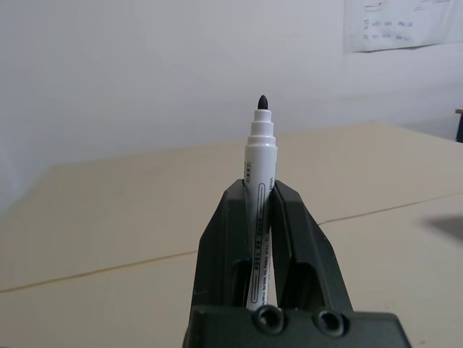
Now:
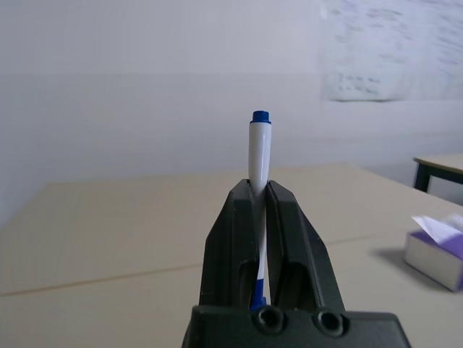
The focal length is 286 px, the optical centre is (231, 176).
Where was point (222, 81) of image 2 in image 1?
[229, 42]
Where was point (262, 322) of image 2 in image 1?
on the gripper
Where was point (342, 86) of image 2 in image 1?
[367, 35]
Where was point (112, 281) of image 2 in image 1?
[108, 273]
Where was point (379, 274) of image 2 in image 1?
[435, 249]
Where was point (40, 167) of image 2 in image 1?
[46, 153]
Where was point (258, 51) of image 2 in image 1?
[268, 2]
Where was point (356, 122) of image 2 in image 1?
[385, 76]
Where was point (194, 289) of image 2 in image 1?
hidden
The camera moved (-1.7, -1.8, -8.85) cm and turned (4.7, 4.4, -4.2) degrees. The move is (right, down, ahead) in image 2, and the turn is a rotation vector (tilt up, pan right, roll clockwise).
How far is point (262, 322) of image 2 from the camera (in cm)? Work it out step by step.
Match in image 1: it moves with the camera, so can't triangulate
Depth ≈ 5.8 cm
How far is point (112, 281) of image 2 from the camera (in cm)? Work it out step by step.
Match in image 1: (108, 273)
Lens distortion: small
Without the rotation = (108, 273) rotated by (-4.7, -4.4, 4.2) degrees = (68, 293)
Parallax in x = 68 − 112 = -44 px
Pixels from centre = 68 − 231 = -163 px
Depth = (focal length × move right − pixels from centre × move ahead) ÷ parallax = (286 × (-1.7) − (-163) × (-8.85)) ÷ (-44) = (-486.2 − 1442.55) ÷ (-44) = -1928.75 ÷ (-44) = 43.8 cm
